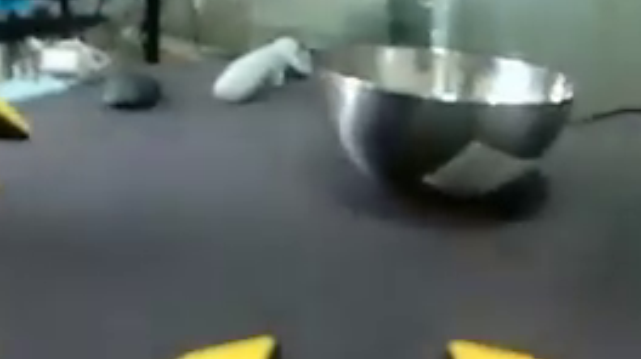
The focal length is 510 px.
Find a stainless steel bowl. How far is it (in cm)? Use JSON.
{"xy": [462, 124], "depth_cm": 29.0}
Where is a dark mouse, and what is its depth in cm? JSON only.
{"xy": [127, 88], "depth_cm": 52.2}
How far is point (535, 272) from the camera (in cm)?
27.8
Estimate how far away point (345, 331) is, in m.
0.22
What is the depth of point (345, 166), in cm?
42.4
